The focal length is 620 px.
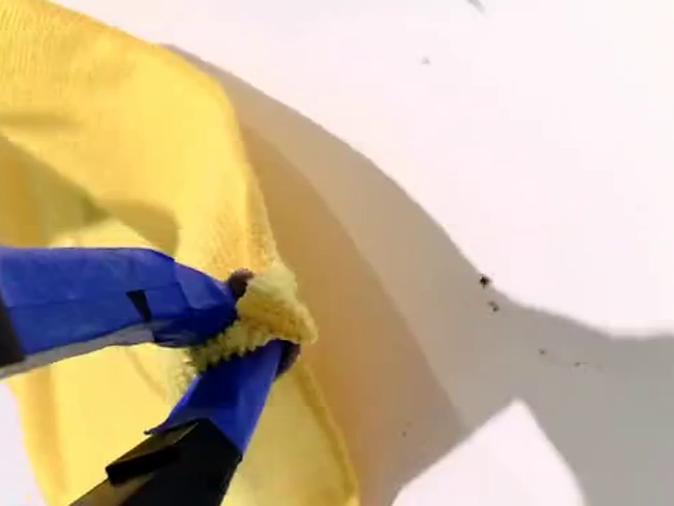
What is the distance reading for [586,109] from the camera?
0.518 ft

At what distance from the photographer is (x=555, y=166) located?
0.538ft

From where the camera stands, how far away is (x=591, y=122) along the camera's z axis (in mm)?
157

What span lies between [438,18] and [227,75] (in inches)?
3.33

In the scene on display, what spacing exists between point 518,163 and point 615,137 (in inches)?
0.96

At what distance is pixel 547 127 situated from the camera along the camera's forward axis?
0.538 feet

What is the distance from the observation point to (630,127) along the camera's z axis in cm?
15.3

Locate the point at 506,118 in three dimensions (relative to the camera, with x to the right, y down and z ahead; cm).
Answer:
(4.5, -3.6, 17.0)

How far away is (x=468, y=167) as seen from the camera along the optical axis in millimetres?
178

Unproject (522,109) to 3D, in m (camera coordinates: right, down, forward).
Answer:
(0.049, -0.037, 0.167)

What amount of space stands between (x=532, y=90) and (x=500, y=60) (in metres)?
0.012

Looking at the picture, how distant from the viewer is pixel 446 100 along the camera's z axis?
0.179 m

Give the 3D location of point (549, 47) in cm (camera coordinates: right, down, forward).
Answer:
(5.3, -5.2, 16.1)

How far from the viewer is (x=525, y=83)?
0.166 meters

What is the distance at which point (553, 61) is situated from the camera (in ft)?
0.527
